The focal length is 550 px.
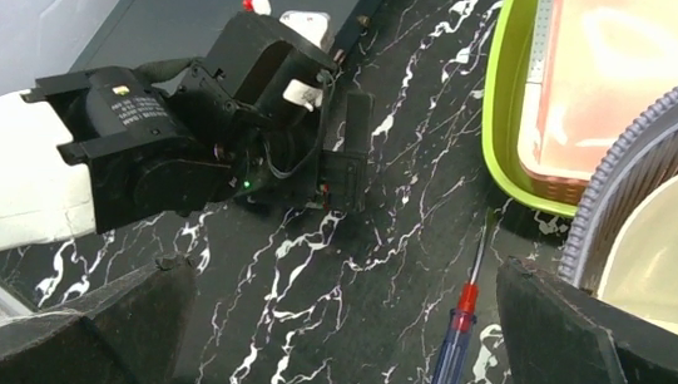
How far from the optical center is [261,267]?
21.69 inches

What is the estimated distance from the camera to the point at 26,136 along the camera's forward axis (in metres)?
0.26

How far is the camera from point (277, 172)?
373 mm

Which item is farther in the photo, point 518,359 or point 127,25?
point 127,25

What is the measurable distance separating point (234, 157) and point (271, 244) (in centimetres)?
22.8

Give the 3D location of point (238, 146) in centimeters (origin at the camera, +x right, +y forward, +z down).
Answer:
(-6.1, 33.9, -2.8)

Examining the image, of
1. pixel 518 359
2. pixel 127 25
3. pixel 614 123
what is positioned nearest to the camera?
pixel 518 359

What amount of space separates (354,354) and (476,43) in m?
0.34

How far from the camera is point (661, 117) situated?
15.5cm

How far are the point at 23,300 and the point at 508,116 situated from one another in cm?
56.0

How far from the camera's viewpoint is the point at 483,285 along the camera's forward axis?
0.48m

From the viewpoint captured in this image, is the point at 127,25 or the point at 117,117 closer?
the point at 117,117

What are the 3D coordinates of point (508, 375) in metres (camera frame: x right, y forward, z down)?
(0.144, 0.449, 0.156)

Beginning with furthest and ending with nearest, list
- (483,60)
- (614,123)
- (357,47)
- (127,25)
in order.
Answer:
(127,25)
(357,47)
(483,60)
(614,123)

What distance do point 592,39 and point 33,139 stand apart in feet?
1.40

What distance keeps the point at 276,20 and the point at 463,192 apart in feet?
0.87

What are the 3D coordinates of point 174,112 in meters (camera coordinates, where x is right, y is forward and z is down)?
(-0.100, 0.340, -0.049)

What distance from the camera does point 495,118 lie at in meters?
0.45

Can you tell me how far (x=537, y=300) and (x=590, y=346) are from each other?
27 mm

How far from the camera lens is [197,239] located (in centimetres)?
58.4

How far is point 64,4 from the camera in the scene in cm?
65.0

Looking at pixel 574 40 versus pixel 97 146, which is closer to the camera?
pixel 97 146

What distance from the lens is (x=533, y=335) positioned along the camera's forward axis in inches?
4.53
